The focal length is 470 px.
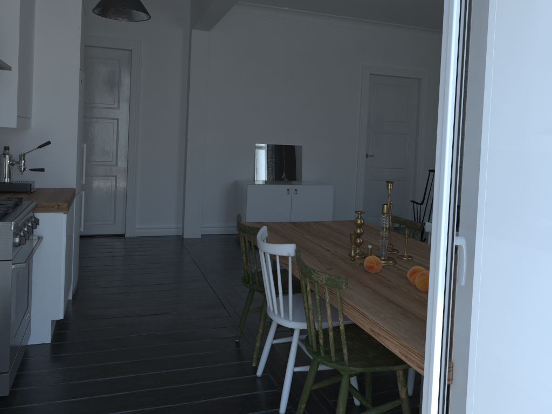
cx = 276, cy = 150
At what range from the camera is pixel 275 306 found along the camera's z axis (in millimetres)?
2412

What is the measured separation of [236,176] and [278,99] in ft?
3.96

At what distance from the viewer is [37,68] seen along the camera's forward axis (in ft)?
11.7

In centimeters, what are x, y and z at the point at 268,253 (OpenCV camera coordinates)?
(-4, 52, 238)

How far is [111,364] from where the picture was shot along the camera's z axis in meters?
2.73

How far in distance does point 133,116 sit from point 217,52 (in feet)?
4.53

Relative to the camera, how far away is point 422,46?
7.38 meters

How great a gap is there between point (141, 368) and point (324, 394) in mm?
1037

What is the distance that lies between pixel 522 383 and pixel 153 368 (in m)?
14.1

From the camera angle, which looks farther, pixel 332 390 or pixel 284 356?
pixel 284 356

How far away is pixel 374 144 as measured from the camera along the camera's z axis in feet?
23.7

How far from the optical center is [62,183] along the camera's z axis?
3.67 metres

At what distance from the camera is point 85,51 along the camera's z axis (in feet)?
19.1

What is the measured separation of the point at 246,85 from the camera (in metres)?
6.46

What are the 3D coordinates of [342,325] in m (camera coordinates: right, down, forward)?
(0.26, 0.69, 1.87)

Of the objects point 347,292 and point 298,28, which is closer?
point 347,292

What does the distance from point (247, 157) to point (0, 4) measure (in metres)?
3.95

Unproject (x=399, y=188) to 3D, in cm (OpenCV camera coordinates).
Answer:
(193, 60, 741)

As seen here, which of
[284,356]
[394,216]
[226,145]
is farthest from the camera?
[226,145]

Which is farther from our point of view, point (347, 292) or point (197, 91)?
point (197, 91)

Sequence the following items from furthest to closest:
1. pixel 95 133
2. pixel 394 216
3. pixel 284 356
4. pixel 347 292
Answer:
1. pixel 95 133
2. pixel 394 216
3. pixel 284 356
4. pixel 347 292

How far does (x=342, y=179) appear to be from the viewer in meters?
7.01

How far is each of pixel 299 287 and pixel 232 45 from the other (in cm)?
421
